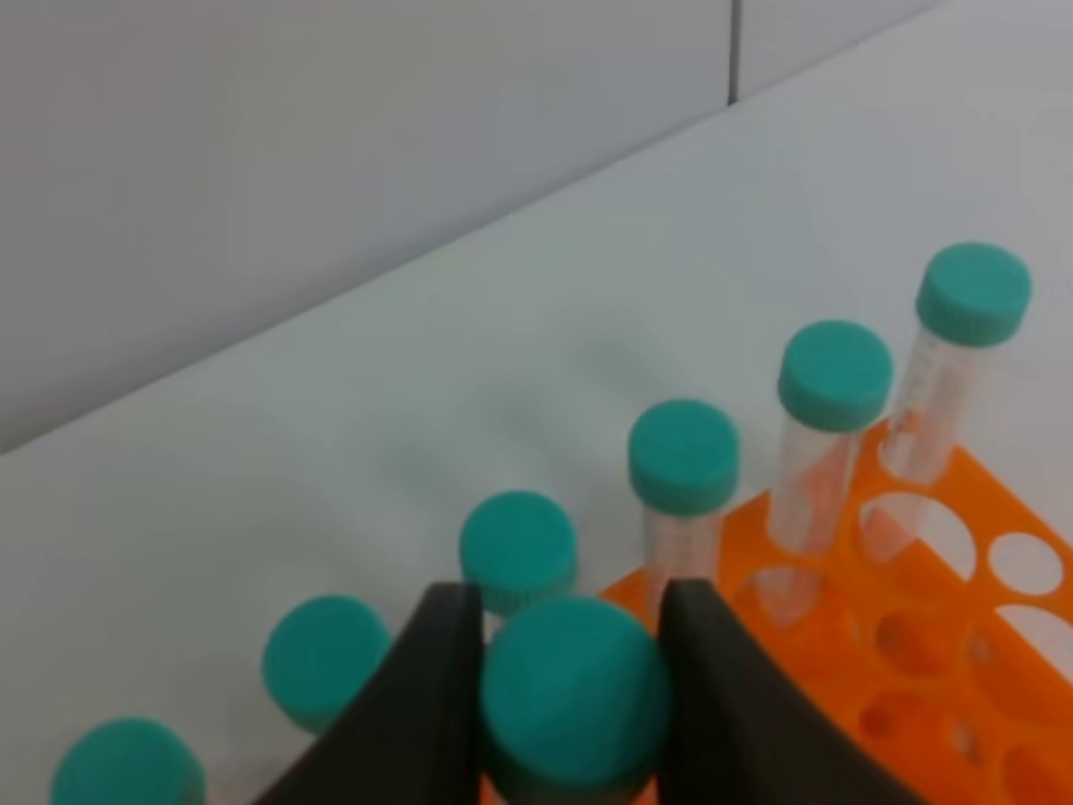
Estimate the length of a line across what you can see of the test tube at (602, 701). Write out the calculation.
Physical size ≈ 1.9 cm
Edge pixels: (480, 701), (669, 701)
Apparent size = 669 - 480 = 189 px
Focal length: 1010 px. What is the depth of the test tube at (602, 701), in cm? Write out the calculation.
Distance = focal length · physical size / apparent size = 1010 · 1.9 / 189 = 10.2 cm
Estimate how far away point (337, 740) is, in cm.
8.7
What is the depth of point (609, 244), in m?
0.43
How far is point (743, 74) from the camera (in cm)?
48.5
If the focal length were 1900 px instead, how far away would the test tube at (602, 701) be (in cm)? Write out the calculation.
Distance = focal length · physical size / apparent size = 1900 · 1.9 / 189 = 19.1 cm
